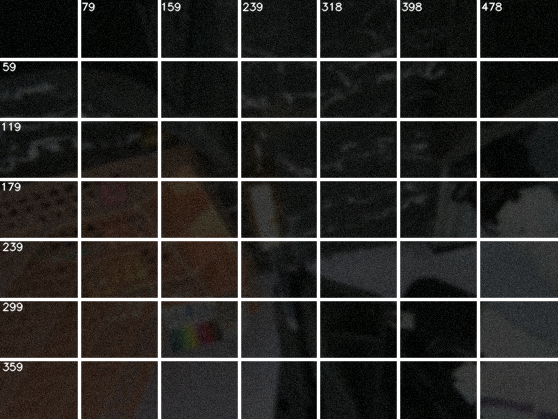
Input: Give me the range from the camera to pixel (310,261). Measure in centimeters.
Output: roughly 79.0 centimetres
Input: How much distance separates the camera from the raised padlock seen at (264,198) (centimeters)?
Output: roughly 13.7 centimetres
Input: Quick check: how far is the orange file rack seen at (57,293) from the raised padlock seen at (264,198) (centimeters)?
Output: roughly 51.1 centimetres
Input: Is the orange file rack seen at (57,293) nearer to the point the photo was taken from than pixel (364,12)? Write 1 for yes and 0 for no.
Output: 0
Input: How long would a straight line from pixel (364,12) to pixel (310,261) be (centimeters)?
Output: roughly 48.0 centimetres
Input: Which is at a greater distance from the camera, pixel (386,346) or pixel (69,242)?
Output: pixel (69,242)
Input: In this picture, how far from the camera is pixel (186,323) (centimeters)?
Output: roughly 72.4 centimetres
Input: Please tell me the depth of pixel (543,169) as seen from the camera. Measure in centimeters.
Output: roughly 65.9 centimetres
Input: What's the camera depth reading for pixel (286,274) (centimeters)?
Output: roughly 17.8 centimetres
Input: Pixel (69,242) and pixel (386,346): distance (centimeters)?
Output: roughly 51.3 centimetres
